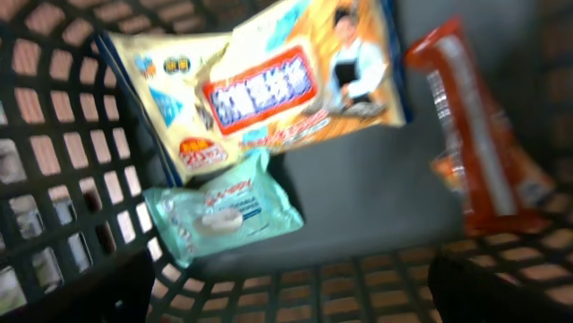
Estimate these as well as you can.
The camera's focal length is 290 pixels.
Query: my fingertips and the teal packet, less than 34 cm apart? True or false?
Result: true
